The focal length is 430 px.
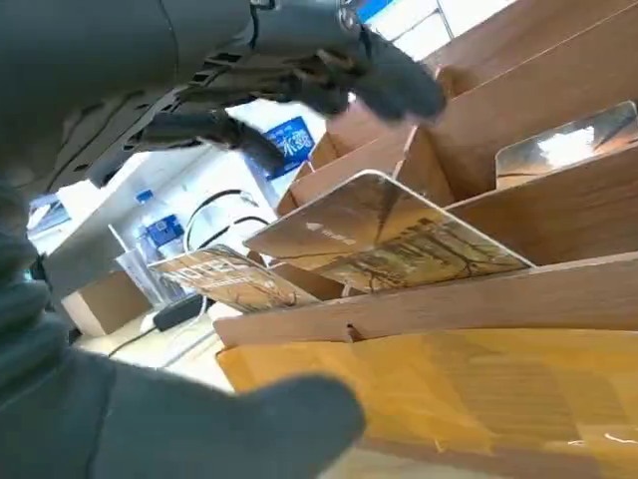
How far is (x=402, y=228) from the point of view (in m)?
0.097

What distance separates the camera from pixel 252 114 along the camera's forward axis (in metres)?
0.449

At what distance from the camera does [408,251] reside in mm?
108

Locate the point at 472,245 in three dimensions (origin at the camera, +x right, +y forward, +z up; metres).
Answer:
(0.037, 0.101, -0.002)

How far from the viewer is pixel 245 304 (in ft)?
0.614

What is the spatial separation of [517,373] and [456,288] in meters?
0.031

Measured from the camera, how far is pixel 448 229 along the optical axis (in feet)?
0.312

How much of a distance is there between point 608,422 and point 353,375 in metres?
0.085

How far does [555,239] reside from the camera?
12.5cm

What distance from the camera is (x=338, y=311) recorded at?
15.2cm

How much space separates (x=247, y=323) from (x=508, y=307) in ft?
0.390

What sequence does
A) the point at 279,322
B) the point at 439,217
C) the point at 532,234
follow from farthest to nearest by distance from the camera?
1. the point at 279,322
2. the point at 532,234
3. the point at 439,217

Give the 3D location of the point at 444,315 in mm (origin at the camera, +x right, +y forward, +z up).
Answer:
(37, 125, -23)

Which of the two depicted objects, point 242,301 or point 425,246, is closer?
point 425,246

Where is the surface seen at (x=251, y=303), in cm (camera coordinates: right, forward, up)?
(-2.8, 18.5, -2.8)

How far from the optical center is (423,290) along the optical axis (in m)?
0.124

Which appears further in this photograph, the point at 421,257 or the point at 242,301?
the point at 242,301

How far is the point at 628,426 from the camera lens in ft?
0.347

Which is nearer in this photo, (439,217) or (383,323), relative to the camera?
(439,217)

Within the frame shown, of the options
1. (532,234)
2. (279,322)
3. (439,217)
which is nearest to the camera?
(439,217)

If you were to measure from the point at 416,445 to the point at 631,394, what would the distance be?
3.43 inches

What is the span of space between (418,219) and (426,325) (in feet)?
0.169

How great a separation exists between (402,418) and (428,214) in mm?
104
